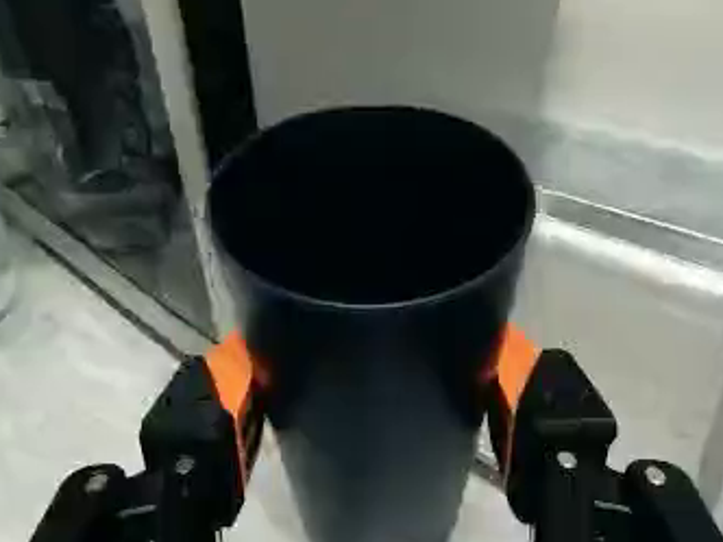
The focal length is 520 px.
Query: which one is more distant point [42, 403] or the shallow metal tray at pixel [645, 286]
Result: the shallow metal tray at pixel [645, 286]
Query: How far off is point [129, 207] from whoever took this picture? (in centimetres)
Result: 31 cm
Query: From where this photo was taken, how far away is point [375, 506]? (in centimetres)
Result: 15 cm
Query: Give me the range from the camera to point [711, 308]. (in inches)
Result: 17 in
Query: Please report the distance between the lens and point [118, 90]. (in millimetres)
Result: 248 mm
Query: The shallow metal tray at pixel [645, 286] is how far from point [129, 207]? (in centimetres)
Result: 42 cm
